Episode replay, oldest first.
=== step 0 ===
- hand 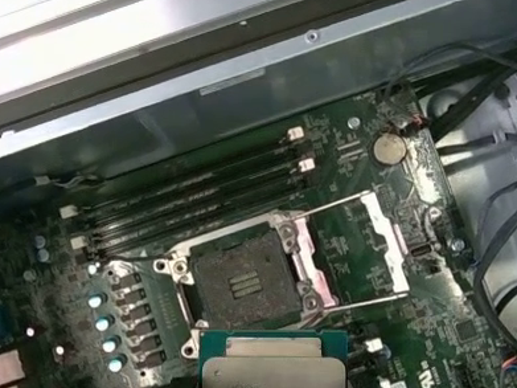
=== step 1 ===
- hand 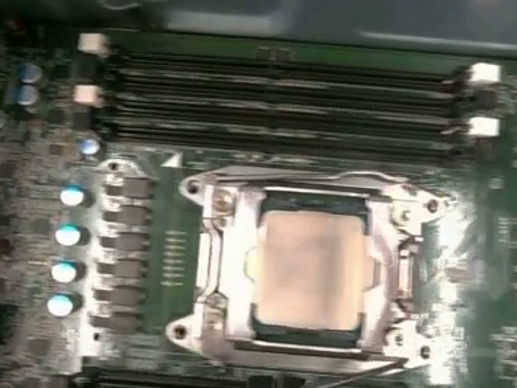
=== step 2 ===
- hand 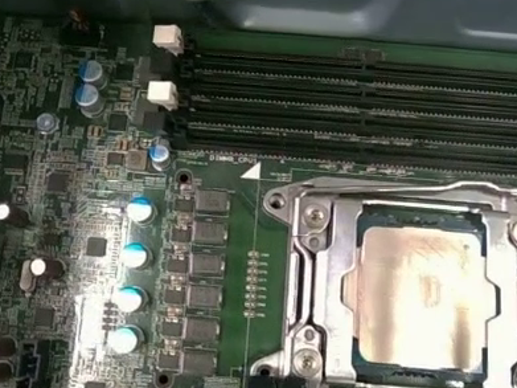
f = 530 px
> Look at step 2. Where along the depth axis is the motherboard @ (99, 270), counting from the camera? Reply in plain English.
Looking through the camera, the motherboard @ (99, 270) is about 17.1 cm away.
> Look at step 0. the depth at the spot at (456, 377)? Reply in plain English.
Looking through the camera, the spot at (456, 377) is about 32.7 cm away.
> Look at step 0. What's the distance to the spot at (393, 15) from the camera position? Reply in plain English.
The camera sees the spot at (393, 15) at a depth of 19.2 cm.
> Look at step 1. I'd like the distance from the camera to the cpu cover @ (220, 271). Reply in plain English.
Relative to the camera, the cpu cover @ (220, 271) sits at a depth of 19.8 cm.
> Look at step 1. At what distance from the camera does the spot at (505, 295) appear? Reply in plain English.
Relative to the camera, the spot at (505, 295) sits at a depth of 20.6 cm.
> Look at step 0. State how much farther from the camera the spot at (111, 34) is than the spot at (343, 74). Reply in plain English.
The depth of the spot at (111, 34) exceeds that of the spot at (343, 74) by 7.8 cm.
